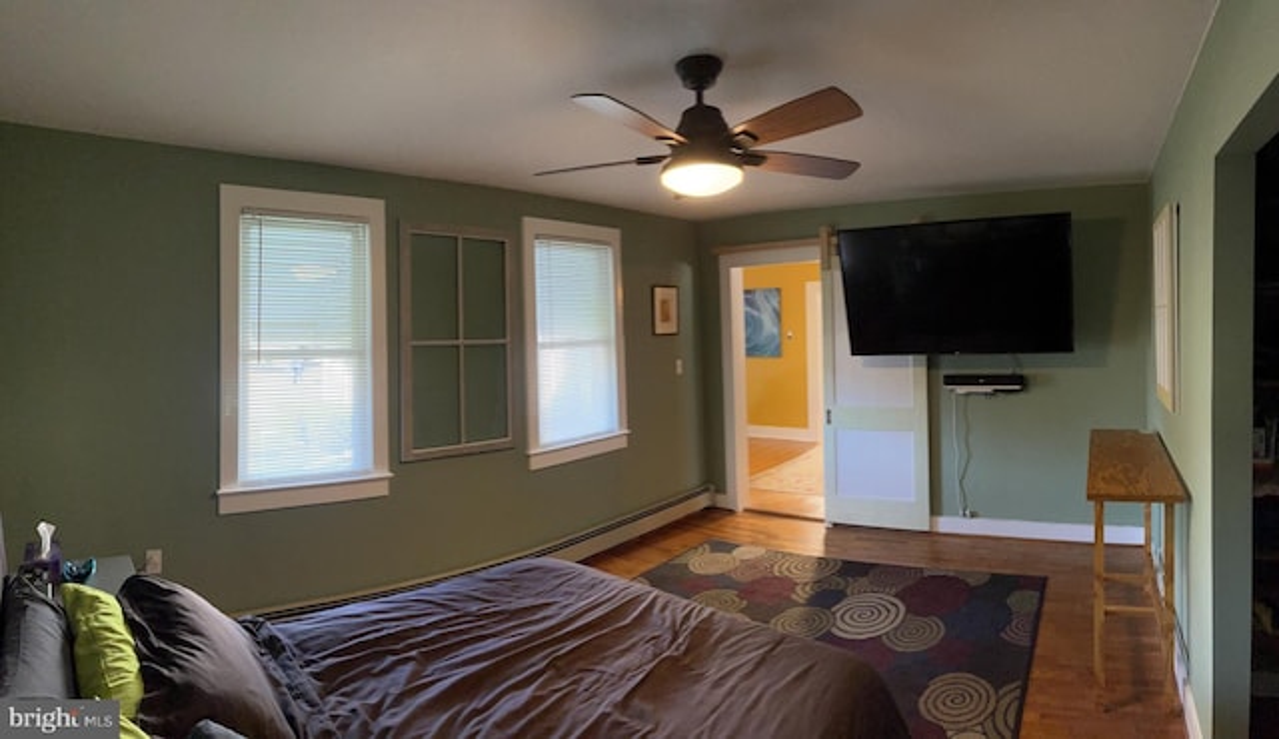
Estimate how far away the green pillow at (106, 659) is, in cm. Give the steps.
Opposite edges: (98, 589), (124, 717)
Physical span ≈ 25.6 cm
Span in the image = √((124 − 98)² + (717 − 589)²) = 131 px
Focal length ≈ 720 px
Depth = focal length × physical span ÷ span in the image = 720 × 25.6 ÷ 131 = 140.7 cm
